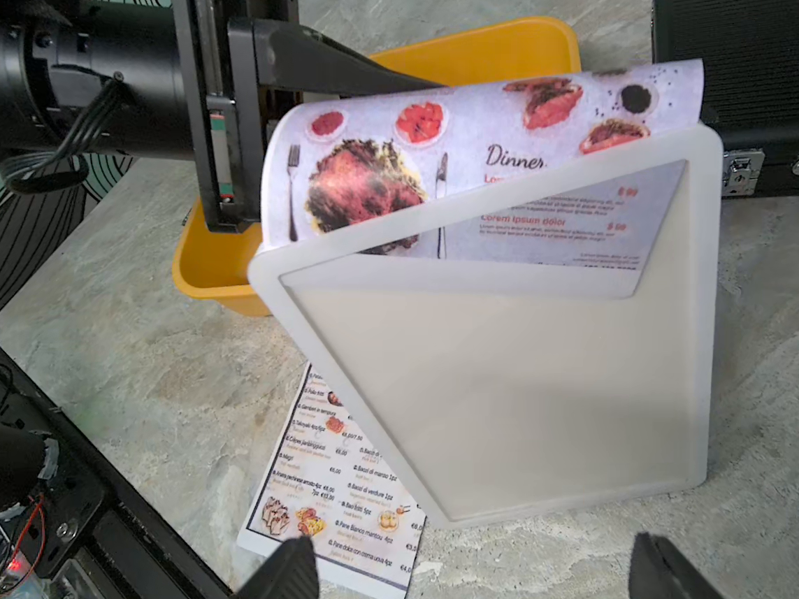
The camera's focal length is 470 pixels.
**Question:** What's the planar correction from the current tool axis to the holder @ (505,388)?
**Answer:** The sideways and vertical offset from the gripper's axis to the holder @ (505,388) is 19 mm to the right and 42 mm down.

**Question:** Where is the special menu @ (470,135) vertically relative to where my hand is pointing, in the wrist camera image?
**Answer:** Move 63 mm up.

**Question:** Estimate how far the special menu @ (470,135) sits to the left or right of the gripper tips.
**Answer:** 2 mm to the right, roughly.

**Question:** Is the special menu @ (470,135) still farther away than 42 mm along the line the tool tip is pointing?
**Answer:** Yep

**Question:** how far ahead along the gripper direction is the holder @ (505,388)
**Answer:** Still 111 mm.

